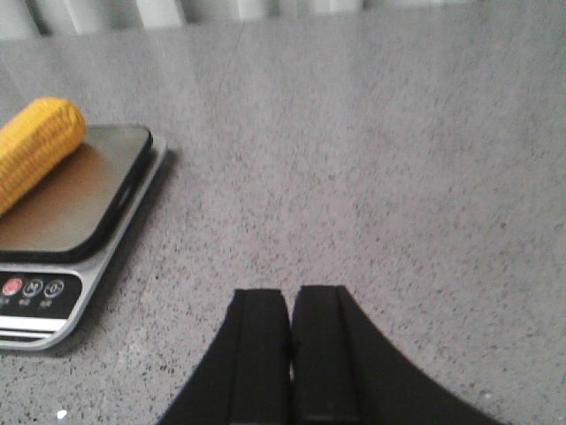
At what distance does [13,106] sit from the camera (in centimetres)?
50.5

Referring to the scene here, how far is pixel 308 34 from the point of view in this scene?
1.853 feet

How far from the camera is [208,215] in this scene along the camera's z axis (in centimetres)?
33.7

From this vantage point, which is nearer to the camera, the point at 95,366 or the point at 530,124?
the point at 95,366

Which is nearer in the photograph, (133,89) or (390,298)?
(390,298)

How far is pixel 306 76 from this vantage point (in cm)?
48.3

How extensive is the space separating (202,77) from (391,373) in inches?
18.90

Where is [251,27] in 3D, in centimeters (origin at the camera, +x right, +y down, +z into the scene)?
(-3.9, -23.9, 60.2)

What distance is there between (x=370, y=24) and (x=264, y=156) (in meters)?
0.294

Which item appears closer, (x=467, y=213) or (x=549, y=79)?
(x=467, y=213)

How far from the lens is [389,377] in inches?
2.86

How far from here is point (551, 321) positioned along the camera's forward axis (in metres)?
0.243

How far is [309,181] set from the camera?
35.3cm

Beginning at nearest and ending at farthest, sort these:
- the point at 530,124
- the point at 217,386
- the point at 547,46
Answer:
the point at 217,386 < the point at 530,124 < the point at 547,46

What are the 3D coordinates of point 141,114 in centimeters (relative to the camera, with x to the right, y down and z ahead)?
(-14.7, -9.2, 46.1)

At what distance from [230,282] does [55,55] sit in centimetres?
49.0

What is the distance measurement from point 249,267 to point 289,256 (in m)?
0.028

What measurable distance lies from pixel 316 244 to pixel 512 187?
153 mm

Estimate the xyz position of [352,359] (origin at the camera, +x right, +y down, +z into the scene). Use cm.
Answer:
(1.3, 2.9, 8.1)

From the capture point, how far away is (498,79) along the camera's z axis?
0.435 meters

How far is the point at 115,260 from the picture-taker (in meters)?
0.314

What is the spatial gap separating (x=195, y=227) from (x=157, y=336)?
0.292ft

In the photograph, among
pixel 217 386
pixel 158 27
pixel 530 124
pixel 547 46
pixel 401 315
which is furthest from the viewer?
pixel 158 27
